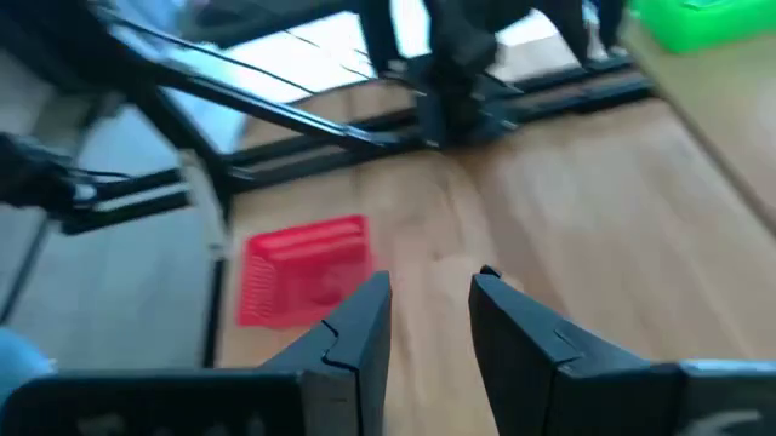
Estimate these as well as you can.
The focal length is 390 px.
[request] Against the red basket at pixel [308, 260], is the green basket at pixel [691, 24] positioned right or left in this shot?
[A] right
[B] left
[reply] A
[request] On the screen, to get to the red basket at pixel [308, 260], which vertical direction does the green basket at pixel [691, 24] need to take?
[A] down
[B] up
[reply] A
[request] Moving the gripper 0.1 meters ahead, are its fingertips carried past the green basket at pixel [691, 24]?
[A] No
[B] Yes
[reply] A
